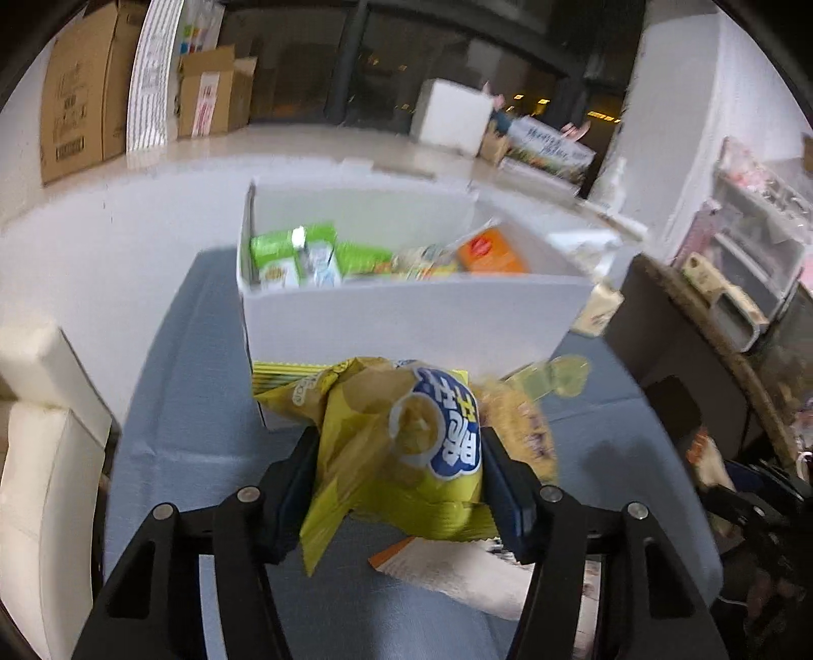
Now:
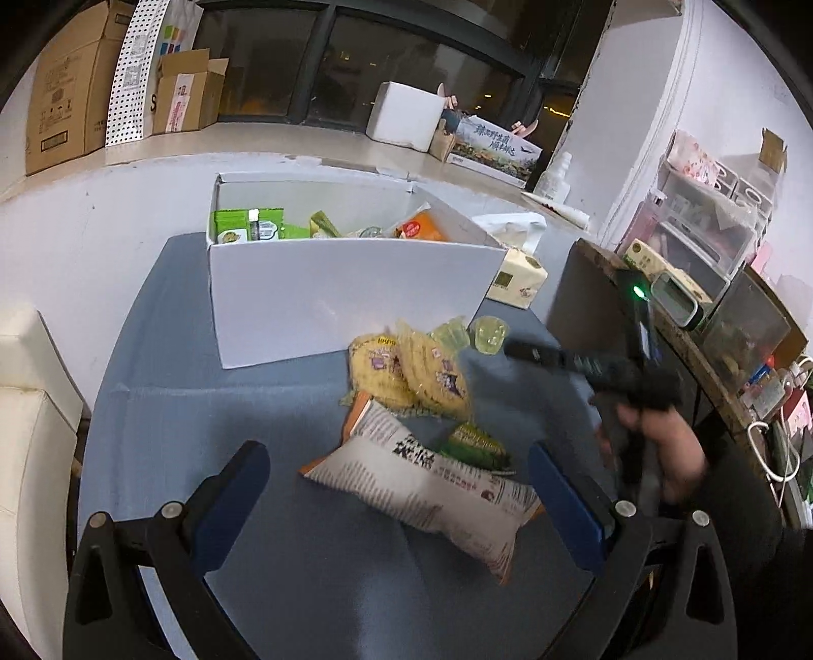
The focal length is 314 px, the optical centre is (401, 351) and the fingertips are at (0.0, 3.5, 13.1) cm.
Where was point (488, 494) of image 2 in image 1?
[586, 588]
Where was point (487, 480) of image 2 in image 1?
[586, 571]
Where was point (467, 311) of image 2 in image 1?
[549, 350]
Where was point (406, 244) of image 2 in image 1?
[490, 285]
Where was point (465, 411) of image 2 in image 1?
[554, 473]
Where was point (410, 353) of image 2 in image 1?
[499, 413]
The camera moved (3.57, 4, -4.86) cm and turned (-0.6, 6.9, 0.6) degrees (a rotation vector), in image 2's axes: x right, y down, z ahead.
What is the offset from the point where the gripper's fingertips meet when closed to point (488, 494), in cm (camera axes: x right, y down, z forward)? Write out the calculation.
Same point in image 1: (586, 588)
Lens distortion: too large to triangulate
Depth by eye ~ 17.5 cm
Right of the camera ~ 5.4 cm
Down from the camera ~ 8.9 cm
Offset = (right, down, depth) - fingertips = (5.4, 8.9, 17.5) - (0.0, 3.5, 13.1) = (5.4, 5.4, 4.4) cm
Between the fingers? no
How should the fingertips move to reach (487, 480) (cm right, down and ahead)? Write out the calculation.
Same point in image 1: (586, 571)
Lens distortion: too large to triangulate
Depth by eye ~ 18.3 cm
Right of the camera ~ 5.5 cm
Down from the camera ~ 8.2 cm
Offset = (right, down, depth) - fingertips = (5.5, 8.2, 18.3) - (0.0, 3.5, 13.1) = (5.5, 4.7, 5.2) cm
Between the fingers? no
